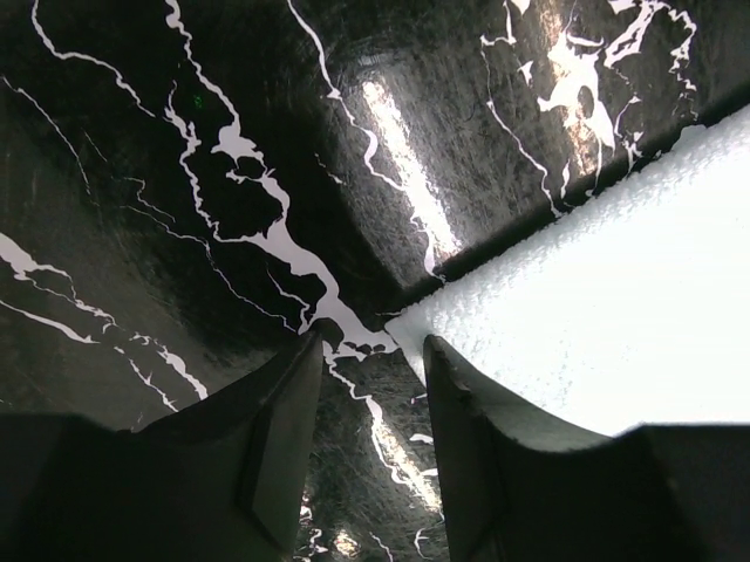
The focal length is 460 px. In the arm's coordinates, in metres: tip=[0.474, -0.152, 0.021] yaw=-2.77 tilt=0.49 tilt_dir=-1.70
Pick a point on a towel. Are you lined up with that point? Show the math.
Towel: pixel (611, 319)
Spot straight below the gripper: (366, 333)
Gap right in the image ≈ 0.096 m
Gap up in the image ≈ -0.004 m
Image right, in the arm's axes = (cos(yaw), sin(yaw)) = (cos(-2.77), sin(-2.77)) = (-0.932, -0.363)
Image up, in the arm's axes = (-sin(yaw), cos(yaw)) = (0.363, -0.932)
Move = gap right · image right + gap up · image up = 0.096 · (-0.932, -0.363) + (-0.004) · (0.363, -0.932) = (-0.091, -0.031) m
Goal = tip + move = (0.474, -0.152) + (-0.091, -0.031) = (0.383, -0.183) m
Distance to move = √((-0.091)² + (-0.031)²) = 0.096 m
Lined up (within 0.02 m)? 0.096 ≥ 0.02, so no
